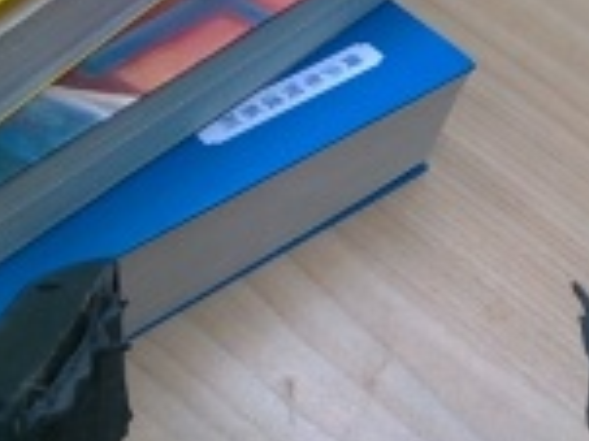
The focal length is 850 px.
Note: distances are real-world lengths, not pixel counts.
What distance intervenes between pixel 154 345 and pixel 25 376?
0.103 metres

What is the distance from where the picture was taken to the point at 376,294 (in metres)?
0.190

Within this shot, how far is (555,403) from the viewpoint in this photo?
7.10 inches

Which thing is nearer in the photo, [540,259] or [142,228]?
[142,228]

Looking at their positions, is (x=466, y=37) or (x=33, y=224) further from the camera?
(x=466, y=37)

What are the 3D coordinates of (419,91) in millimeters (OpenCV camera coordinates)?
(26, -27, 178)

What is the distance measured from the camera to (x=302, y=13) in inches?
6.64

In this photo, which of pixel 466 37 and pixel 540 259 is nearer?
pixel 540 259

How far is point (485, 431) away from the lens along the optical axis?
174 mm

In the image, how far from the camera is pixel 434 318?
0.189 meters

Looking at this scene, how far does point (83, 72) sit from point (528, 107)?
133mm

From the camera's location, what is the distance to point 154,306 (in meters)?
0.170

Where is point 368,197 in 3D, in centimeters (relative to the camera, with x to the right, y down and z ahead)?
(1.8, -0.5, 20.3)

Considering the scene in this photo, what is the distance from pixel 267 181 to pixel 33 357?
89mm

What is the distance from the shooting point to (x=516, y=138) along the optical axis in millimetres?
226

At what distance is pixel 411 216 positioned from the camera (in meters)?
0.205

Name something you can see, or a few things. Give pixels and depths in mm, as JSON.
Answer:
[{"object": "blue book", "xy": [286, 138], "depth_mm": 166}]

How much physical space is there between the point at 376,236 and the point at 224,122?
0.051 meters
